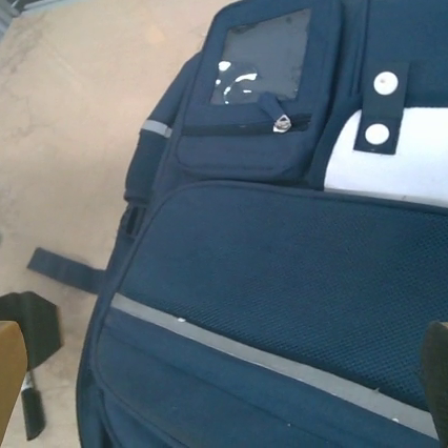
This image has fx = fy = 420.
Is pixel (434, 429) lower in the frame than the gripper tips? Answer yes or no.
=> Yes.
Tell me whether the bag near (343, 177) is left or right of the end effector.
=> right
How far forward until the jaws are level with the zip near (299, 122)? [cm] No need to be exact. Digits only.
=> 22
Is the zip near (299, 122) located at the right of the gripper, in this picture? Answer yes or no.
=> Yes.
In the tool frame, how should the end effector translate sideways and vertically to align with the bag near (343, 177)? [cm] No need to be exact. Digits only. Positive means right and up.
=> (7, -4)
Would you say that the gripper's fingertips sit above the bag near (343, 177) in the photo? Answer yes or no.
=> No.
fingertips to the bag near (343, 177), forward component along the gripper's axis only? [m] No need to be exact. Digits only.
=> 0.17
